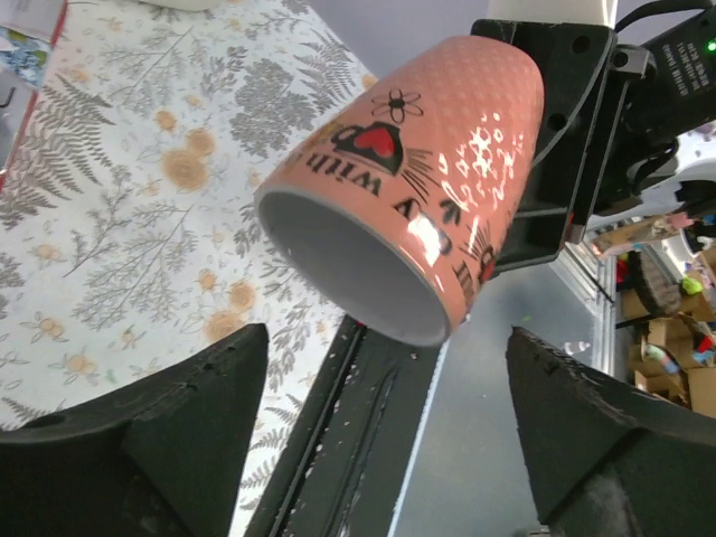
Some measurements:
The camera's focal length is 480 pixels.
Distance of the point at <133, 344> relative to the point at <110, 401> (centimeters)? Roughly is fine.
36 cm.

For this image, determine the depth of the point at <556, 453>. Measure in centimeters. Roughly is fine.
10 cm.

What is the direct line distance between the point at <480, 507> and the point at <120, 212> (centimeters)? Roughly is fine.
55 cm.

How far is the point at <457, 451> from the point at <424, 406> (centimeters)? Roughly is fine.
8 cm.

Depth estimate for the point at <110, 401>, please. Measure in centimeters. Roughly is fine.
9 cm.

